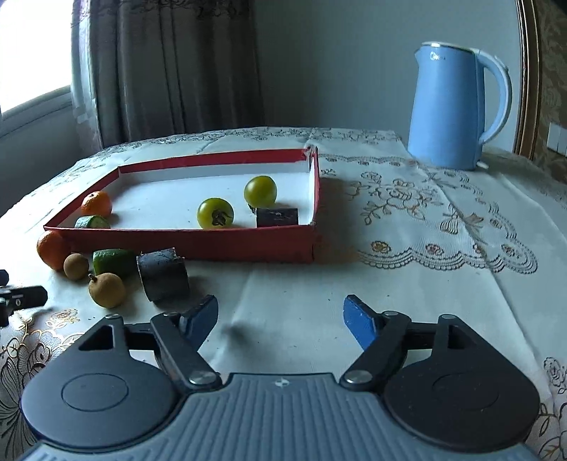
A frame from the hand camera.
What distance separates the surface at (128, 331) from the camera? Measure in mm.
81 mm

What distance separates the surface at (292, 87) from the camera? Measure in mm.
1153 mm

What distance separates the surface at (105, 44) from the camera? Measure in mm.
571 mm

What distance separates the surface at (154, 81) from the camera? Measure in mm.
793 mm

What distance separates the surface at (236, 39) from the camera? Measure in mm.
1049 mm

